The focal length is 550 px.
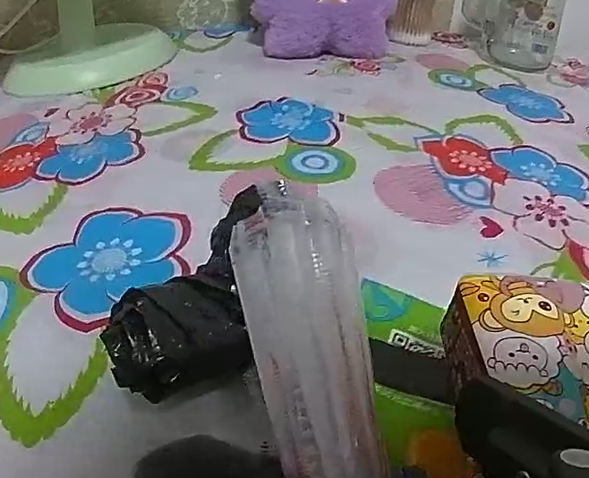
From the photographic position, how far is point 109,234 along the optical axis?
278 millimetres

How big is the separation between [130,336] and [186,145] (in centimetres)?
20.9

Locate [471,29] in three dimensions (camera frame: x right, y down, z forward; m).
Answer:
(0.213, -0.269, 0.633)

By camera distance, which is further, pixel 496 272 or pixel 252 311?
pixel 496 272

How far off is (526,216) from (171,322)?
21.9cm

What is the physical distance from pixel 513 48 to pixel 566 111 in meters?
0.12

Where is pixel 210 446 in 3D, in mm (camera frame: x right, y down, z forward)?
(-29, 69, 177)

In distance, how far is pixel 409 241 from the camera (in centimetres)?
27.6

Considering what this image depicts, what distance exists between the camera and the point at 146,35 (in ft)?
1.71

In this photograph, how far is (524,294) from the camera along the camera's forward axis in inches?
5.56

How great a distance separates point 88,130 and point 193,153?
3.92 inches

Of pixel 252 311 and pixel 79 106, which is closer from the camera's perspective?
pixel 252 311

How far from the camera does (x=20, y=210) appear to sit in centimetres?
30.0

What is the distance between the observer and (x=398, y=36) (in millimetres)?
587

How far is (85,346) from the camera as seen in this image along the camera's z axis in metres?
0.21

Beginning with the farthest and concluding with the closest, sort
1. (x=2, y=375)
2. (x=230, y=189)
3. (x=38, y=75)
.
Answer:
(x=38, y=75) > (x=230, y=189) > (x=2, y=375)

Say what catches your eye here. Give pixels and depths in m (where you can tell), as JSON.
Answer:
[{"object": "cartoon pack", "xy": [548, 350], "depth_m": 0.127}, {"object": "green box", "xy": [409, 359]}, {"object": "flowery tablecloth", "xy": [118, 131], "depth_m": 0.382}]

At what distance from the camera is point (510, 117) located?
42.6 centimetres
